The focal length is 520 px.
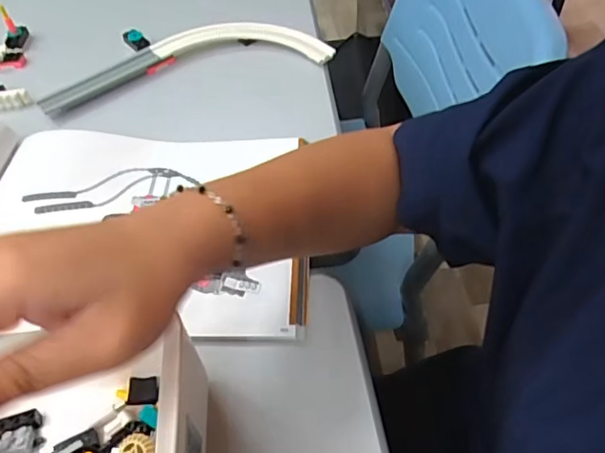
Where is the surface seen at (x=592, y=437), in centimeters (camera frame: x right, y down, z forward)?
(11.1, 8.1, 19.9)

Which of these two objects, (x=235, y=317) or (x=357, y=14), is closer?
(x=235, y=317)

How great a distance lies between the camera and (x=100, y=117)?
0.534 meters

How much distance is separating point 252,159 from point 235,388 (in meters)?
0.217

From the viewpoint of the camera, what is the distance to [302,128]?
1.986 ft

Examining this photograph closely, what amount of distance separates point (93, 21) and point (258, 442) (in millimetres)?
1122

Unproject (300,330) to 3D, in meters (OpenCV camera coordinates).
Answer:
(-0.001, 0.069, 0.346)

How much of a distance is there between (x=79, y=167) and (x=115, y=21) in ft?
2.808

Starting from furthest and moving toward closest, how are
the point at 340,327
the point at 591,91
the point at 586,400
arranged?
1. the point at 340,327
2. the point at 591,91
3. the point at 586,400

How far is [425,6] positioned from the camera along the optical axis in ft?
2.315

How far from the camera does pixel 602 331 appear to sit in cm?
20.8

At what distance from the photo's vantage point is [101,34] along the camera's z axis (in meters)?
1.204

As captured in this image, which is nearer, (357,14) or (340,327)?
(340,327)

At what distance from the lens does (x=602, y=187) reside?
22.5 centimetres

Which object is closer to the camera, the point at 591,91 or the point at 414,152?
the point at 591,91

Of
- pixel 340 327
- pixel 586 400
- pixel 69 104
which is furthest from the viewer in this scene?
pixel 69 104

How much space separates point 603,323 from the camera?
0.208 m

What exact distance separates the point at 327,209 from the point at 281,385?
11.7 cm

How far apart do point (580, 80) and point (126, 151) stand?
14.24 inches

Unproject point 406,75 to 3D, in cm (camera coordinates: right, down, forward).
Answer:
(17.1, -24.9, 85.7)

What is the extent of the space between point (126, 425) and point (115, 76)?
36.9 centimetres

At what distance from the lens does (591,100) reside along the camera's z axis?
0.766ft

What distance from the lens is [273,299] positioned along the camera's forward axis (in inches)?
14.19
